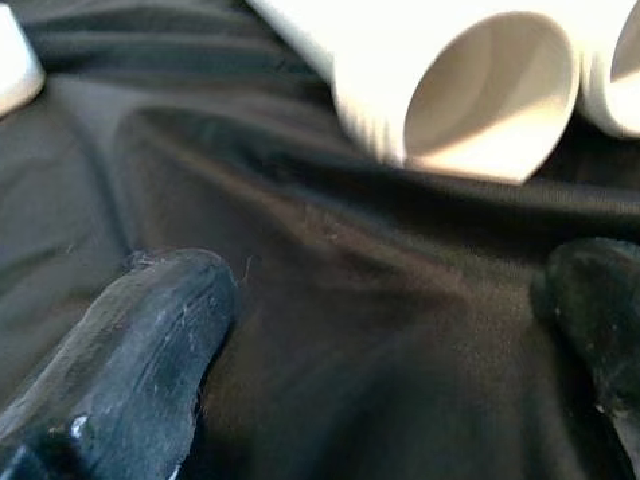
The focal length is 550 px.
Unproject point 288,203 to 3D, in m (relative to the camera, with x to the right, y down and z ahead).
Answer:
(-0.007, -0.009, 0.129)

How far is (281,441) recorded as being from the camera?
9.0cm

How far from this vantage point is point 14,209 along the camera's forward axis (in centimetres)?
15.6

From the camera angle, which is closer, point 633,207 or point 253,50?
point 633,207

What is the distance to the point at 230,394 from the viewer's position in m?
0.096

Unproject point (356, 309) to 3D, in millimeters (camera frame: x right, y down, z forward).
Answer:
(7, 14, 107)

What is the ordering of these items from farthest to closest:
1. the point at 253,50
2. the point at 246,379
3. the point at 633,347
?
1. the point at 253,50
2. the point at 246,379
3. the point at 633,347

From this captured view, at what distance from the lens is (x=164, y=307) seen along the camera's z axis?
0.244ft

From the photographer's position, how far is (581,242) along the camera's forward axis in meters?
0.085

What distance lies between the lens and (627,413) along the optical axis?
0.072 meters

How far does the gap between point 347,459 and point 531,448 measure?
28mm

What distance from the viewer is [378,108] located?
0.103 metres

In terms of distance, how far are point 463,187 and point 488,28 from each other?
0.103 feet

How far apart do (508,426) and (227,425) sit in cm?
4.6

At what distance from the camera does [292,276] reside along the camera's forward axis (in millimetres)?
116

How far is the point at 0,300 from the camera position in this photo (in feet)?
0.430

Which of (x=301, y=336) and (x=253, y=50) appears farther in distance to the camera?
(x=253, y=50)

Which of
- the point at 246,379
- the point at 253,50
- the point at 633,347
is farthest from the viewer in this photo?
the point at 253,50

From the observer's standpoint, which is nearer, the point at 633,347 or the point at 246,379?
the point at 633,347

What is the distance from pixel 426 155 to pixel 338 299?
0.117 ft

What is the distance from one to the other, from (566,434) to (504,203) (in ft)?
0.134

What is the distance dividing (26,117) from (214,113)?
9.4 cm

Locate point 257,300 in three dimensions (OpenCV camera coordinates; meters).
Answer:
(-0.013, 0.012, 0.112)
